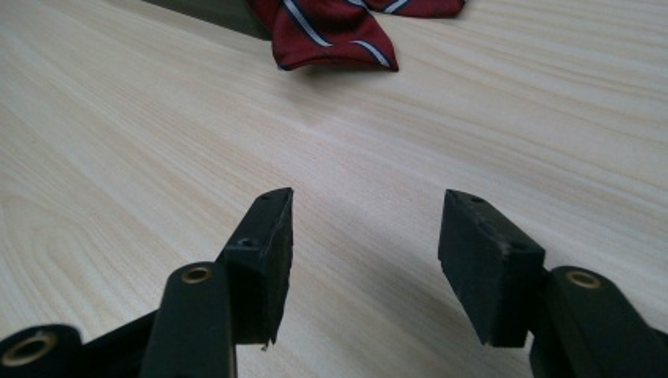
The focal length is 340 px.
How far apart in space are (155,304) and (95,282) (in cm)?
3.8

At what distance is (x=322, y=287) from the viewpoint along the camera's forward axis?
0.135 m

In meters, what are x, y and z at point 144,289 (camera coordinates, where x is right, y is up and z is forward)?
(-0.084, -0.044, 0.151)

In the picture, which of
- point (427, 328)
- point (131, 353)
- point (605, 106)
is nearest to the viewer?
point (131, 353)

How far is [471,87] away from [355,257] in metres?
0.097

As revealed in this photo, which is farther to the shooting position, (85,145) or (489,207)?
(85,145)

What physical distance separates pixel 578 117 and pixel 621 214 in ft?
0.145

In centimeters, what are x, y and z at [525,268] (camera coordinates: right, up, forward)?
(3.8, -1.6, 6.8)

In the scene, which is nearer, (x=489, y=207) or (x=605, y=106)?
(x=489, y=207)

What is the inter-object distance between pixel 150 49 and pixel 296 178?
15.4cm

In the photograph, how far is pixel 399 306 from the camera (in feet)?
0.412

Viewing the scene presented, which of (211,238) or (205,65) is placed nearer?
(211,238)

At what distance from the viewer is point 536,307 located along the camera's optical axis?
0.228 feet

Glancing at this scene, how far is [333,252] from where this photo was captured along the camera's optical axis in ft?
0.459

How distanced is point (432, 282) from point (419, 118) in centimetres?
7.5

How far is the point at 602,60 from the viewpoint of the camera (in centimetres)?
15.1

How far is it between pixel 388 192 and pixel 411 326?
0.054 meters

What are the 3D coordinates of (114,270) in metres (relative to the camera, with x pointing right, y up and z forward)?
(-0.102, -0.038, 0.158)

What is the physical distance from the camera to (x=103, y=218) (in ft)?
0.570

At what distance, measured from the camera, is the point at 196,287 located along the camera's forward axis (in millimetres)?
63

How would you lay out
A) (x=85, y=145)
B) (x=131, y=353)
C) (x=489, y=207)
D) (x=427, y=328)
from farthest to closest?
(x=85, y=145)
(x=427, y=328)
(x=489, y=207)
(x=131, y=353)

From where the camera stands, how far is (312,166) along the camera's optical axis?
0.525 feet

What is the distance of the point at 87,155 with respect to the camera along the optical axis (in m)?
0.197
